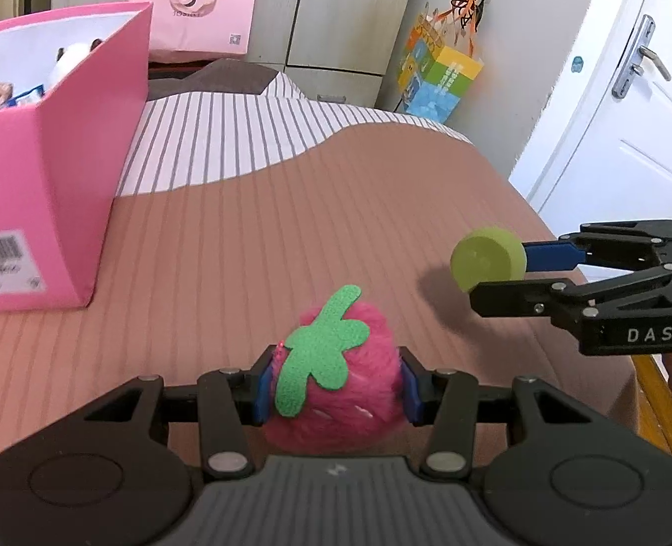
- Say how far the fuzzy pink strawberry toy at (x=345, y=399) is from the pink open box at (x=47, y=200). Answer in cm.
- 13.0 centimeters
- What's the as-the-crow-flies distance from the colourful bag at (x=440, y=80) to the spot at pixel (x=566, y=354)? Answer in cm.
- 68.2 centimeters
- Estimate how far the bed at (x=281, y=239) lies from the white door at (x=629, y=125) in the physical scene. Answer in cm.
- 87.4 centimeters
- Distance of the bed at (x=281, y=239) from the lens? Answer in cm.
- 22.7 centimeters
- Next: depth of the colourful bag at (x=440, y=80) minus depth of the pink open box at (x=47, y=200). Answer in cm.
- 60.2 centimeters
